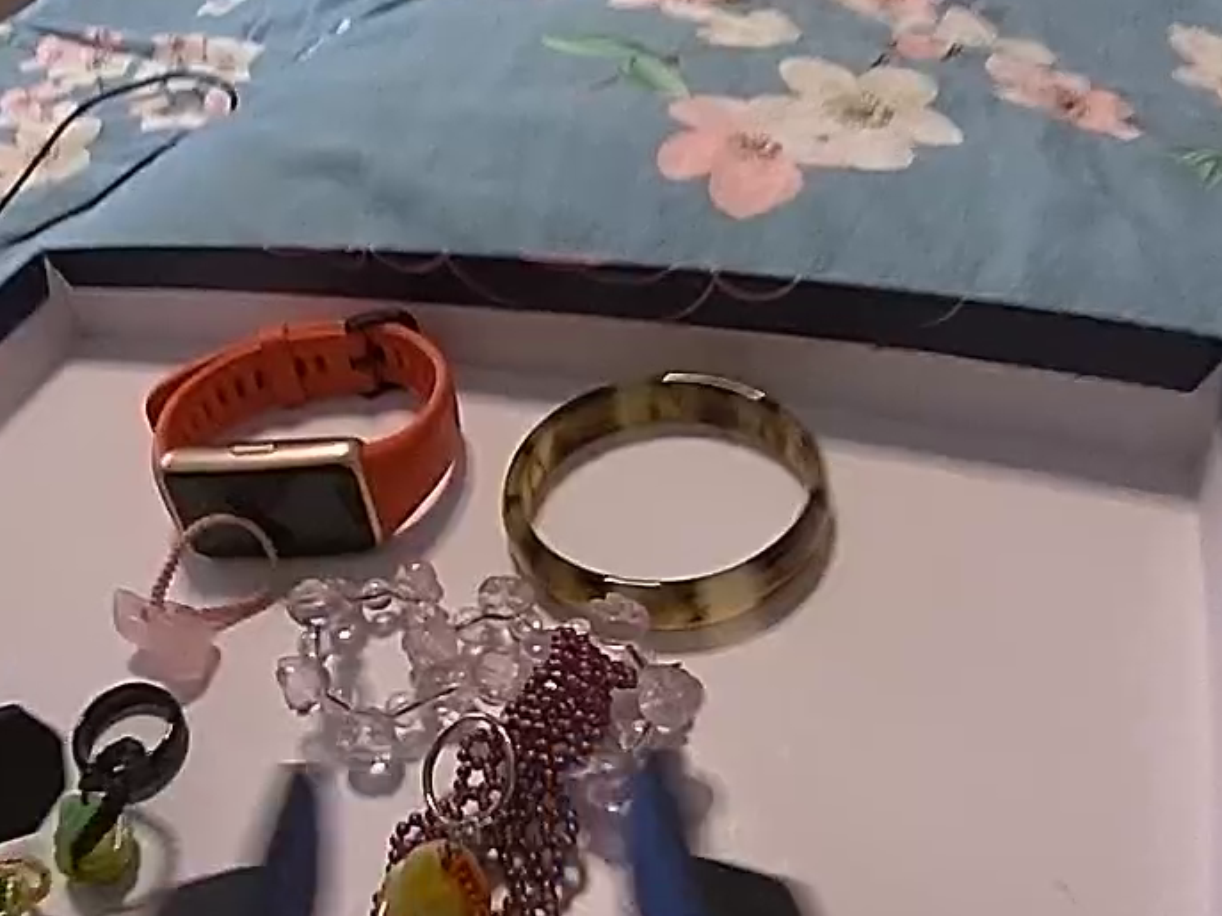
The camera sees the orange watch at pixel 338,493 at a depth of 20.5 cm.
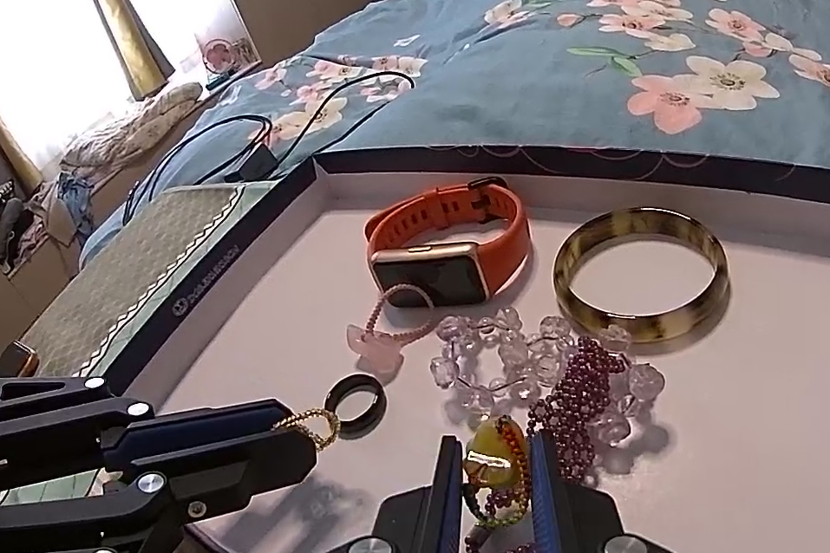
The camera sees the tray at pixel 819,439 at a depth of 12.7 cm.
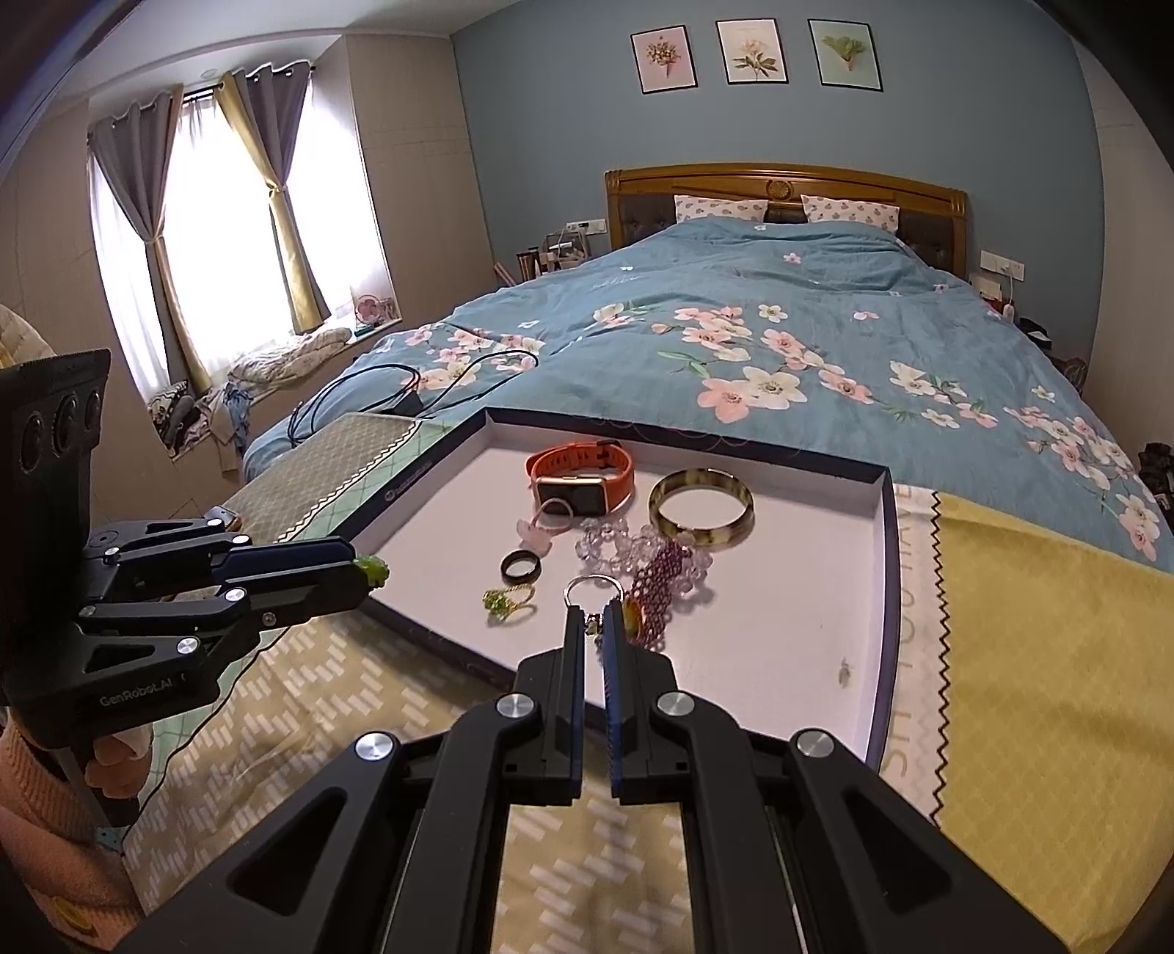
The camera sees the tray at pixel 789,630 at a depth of 19.0 cm.
